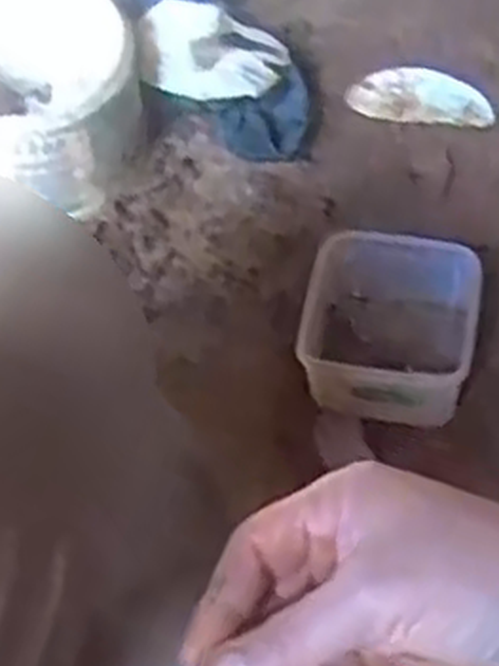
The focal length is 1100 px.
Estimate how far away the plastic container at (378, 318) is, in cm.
88.6
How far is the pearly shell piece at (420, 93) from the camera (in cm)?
106.1
